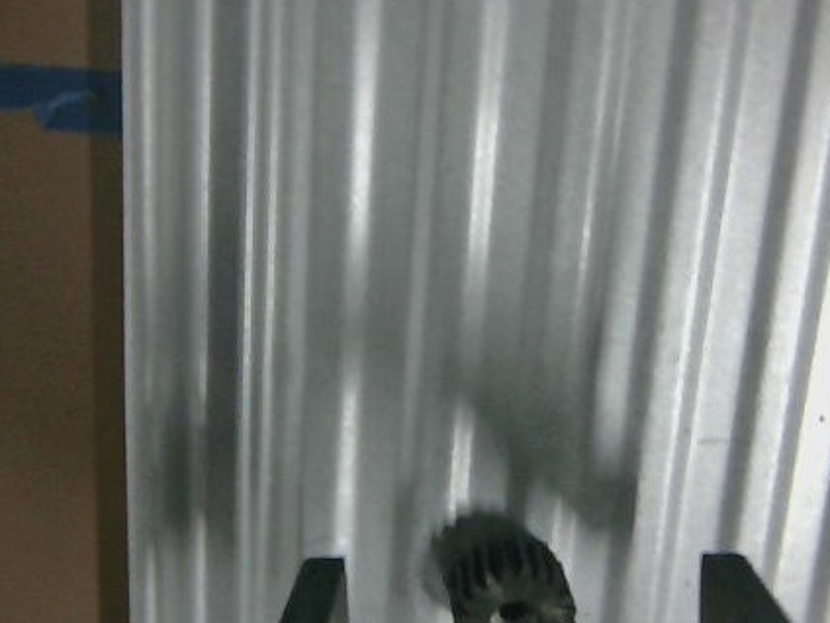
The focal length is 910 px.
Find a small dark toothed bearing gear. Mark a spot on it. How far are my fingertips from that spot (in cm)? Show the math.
Where the fingertips would meet: pixel (521, 600), depth ≈ 16.0 cm
Small dark toothed bearing gear: pixel (513, 606), depth ≈ 16.0 cm
Ahead = object depth - fingertip depth = 16.0 - 16.0 = 0.0 cm
Right of the fingertips ≈ -0.1 cm
Down from the fingertips ≈ 0.1 cm
Distance = √(ahead² + right² + down²) = √(0.0² + (-0.1)² + 0.1²) = 0.1 cm
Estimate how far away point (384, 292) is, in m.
0.155
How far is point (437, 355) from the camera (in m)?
0.158
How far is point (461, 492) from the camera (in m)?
0.164
